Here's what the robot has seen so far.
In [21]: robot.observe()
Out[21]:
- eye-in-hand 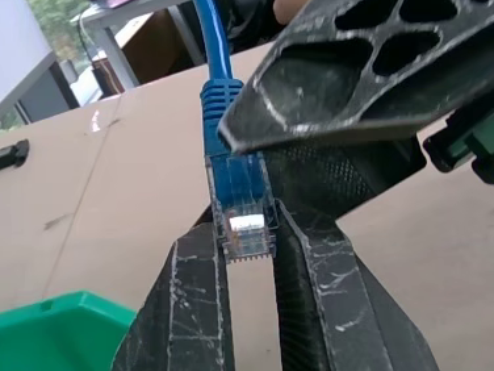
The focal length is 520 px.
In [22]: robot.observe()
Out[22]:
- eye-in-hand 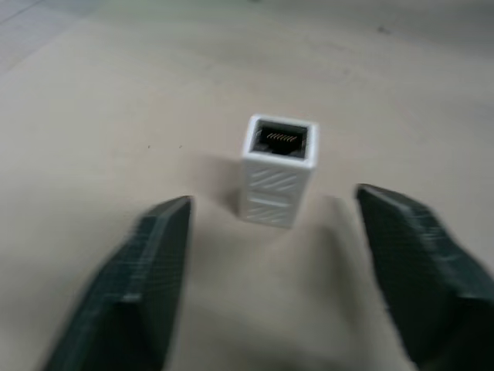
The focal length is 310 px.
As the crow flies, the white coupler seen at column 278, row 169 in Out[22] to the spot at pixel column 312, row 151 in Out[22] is 0.011 m.
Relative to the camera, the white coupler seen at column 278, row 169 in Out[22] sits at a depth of 0.084 m.
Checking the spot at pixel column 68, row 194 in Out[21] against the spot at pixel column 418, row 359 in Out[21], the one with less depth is the spot at pixel column 418, row 359 in Out[21].
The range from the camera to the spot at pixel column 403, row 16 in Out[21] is 0.083 m.
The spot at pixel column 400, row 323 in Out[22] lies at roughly 0.072 m from the camera.
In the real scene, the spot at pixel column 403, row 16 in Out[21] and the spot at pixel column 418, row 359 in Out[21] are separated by 0.051 m, point to point.
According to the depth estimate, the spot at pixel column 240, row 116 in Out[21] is 0.080 m from the camera.
